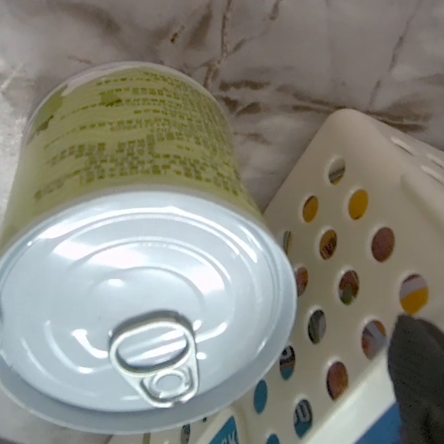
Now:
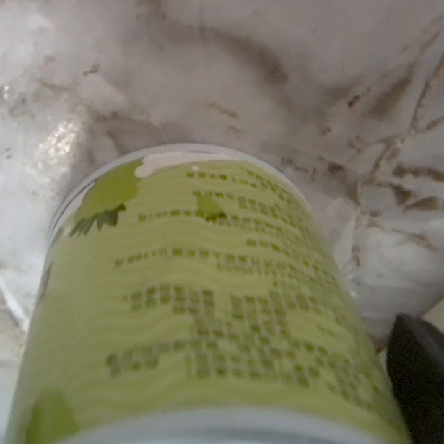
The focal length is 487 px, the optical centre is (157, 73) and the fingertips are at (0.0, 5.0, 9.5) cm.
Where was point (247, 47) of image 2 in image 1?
[85, 9]
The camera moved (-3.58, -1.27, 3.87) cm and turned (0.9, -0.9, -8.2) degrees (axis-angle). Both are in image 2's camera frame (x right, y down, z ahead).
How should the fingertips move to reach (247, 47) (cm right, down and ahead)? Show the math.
Same point in image 1: (85, 9)
Lens distortion: small
With the camera's turn undone = (85, 9) rotated by (-0.9, 0.9, 8.2) degrees = (102, 8)
Shift in x = 102 - 247 = -145 px
Pixels from centre = 102 - 157 = -55 px
Depth = (focal length · move right - pixels from centre · move ahead) / shift = (487 · (-3.58) - (-55) · 3.87) / (-145) = (-1743.46 - (-212.85)) / (-145) = -1530.61 / (-145) = 10.6 cm
Right of the camera = (x - centre x) · depth / focal length = (247 - 157) · 10.6 / 487 = 2.0 cm
Down from the camera = (y - centre y) · depth / focal length = (47 - 73) · 10.6 / 487 = -0.6 cm
Offset = (right, down, depth) - fingertips = (2.0, -0.6, 10.6) - (0.0, 5.0, 9.5) = (2.0, -5.6, 1.1) cm
Would the fingertips close on that exact spot? no
